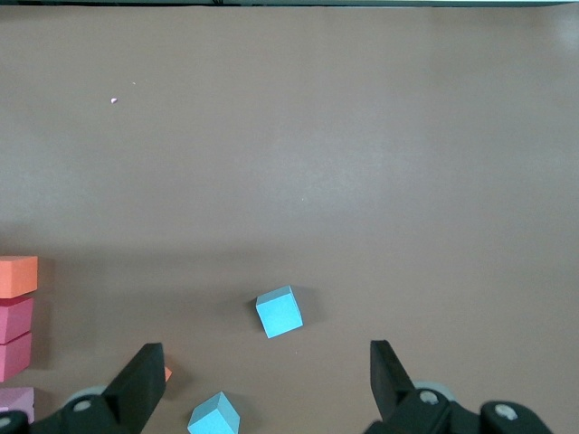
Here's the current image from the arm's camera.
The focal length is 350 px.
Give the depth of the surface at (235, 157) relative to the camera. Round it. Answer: Depth: 61 cm.
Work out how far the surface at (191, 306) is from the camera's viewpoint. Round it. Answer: Approximately 62 cm.
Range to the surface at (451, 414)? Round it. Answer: It's roughly 10 cm from the lens.
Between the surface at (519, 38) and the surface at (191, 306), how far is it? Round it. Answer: Roughly 76 cm.
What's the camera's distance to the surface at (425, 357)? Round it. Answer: 64 cm, roughly.
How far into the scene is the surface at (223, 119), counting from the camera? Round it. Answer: Its depth is about 61 cm.
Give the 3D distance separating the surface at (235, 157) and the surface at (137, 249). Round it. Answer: Around 24 cm, point to point.
